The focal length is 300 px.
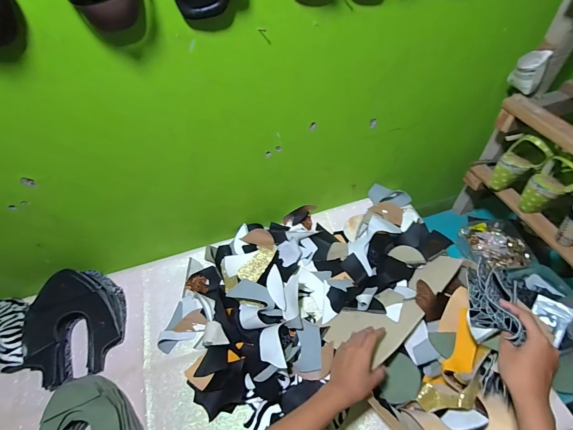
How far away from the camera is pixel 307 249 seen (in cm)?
81.0

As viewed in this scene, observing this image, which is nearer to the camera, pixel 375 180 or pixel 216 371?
pixel 216 371

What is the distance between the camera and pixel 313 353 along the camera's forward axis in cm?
63.5

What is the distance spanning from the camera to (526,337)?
1.369 ft

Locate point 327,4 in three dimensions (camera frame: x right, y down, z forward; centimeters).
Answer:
(6.7, -34.0, 48.5)

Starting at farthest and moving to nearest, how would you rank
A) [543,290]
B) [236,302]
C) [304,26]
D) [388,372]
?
1. [543,290]
2. [236,302]
3. [388,372]
4. [304,26]

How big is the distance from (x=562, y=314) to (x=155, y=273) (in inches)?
39.53

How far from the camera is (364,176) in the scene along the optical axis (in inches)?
33.30

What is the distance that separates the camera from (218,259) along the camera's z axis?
0.775 meters

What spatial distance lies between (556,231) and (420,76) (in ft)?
1.494

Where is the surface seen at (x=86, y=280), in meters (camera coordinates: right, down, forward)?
(-0.471, 0.155, 0.708)

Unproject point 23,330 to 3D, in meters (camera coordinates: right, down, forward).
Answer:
(-0.599, 0.263, 0.684)

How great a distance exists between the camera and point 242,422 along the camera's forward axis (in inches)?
23.34

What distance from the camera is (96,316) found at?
27.47 inches

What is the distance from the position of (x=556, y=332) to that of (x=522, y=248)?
0.242 m

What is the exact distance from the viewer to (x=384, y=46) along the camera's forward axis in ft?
1.881

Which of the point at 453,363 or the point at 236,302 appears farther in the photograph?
the point at 236,302

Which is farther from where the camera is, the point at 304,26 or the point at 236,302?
the point at 236,302

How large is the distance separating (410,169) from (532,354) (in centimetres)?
58.4

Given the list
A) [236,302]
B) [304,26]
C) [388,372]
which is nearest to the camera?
[304,26]

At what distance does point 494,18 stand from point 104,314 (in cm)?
103.5

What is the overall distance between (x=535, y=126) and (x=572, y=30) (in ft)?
0.609

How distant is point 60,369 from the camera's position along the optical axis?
2.173 ft
